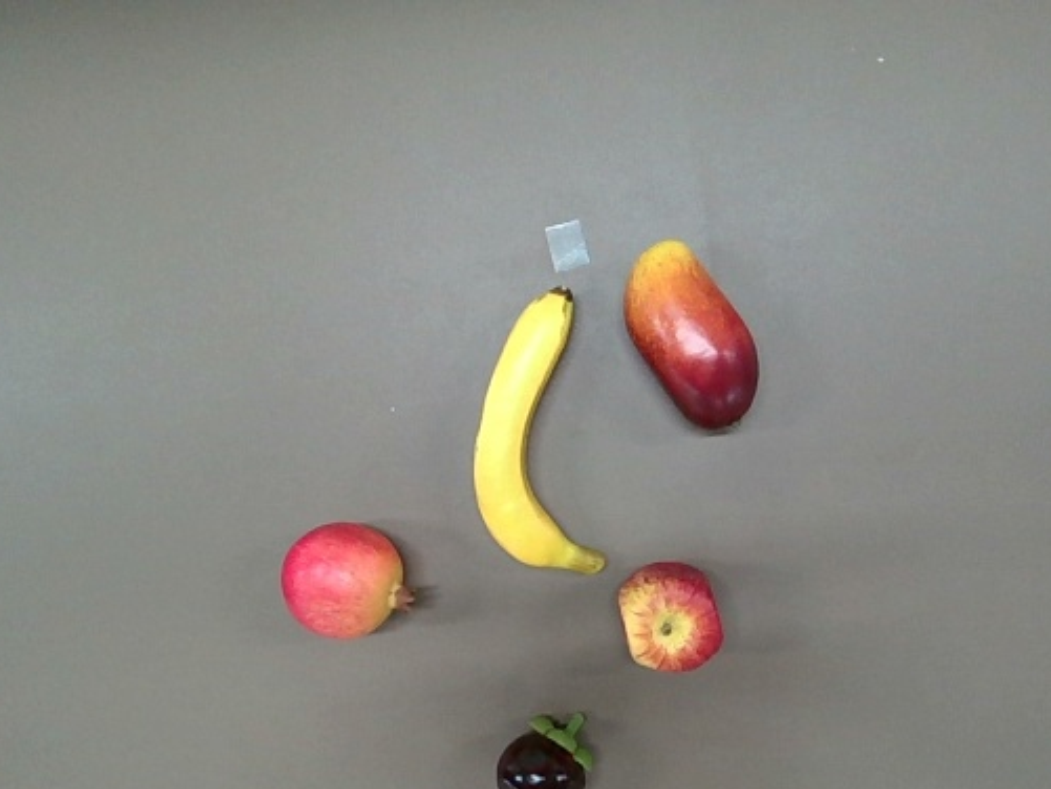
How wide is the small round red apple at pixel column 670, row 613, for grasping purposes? Around 2.3 inches across.
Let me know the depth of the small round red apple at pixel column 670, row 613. 20.1 inches or so.
